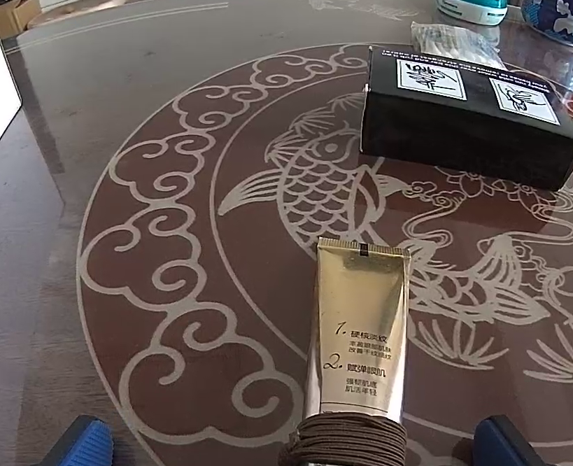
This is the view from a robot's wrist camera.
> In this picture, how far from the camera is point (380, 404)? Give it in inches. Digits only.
3.8
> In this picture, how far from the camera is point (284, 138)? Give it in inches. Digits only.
8.1
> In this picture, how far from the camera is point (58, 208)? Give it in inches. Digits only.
7.0
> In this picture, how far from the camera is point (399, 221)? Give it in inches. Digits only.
6.6
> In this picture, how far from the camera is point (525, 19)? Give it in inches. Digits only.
15.1
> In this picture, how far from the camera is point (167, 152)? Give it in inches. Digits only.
8.0
